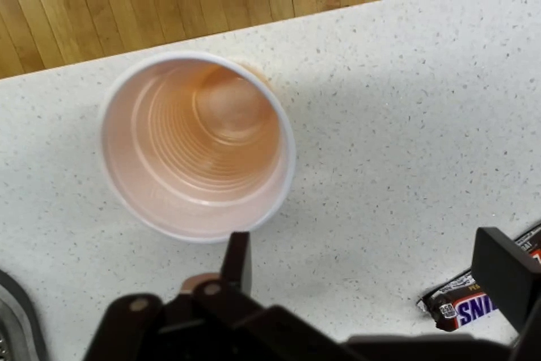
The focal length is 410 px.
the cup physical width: 0.091 meters
